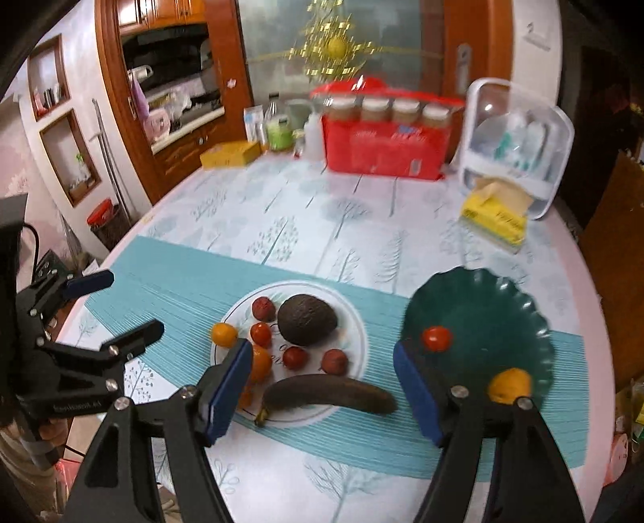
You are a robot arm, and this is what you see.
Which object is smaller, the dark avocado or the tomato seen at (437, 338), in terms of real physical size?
The tomato.

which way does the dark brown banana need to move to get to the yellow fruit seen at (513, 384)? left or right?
Right.

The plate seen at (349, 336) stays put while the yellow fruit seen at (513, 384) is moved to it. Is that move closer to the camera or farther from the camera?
Farther.

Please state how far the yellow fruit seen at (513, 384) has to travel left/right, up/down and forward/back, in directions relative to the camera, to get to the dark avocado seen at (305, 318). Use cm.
22.0 cm to the left, 6.8 cm up and 7.8 cm forward.

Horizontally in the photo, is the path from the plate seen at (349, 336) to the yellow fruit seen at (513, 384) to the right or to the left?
Right.

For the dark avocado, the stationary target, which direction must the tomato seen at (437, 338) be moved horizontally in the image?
Left.

